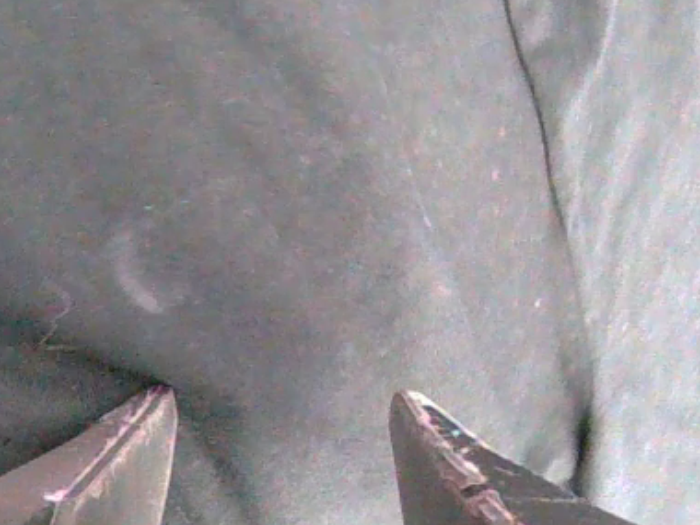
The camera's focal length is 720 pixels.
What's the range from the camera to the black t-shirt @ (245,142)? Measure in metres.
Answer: 0.148
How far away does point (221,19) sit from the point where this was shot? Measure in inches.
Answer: 5.5
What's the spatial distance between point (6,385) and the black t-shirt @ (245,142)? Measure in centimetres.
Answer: 6.7
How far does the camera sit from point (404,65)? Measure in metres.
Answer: 0.173
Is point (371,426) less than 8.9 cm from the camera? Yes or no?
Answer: no
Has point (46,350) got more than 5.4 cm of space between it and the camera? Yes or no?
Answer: yes
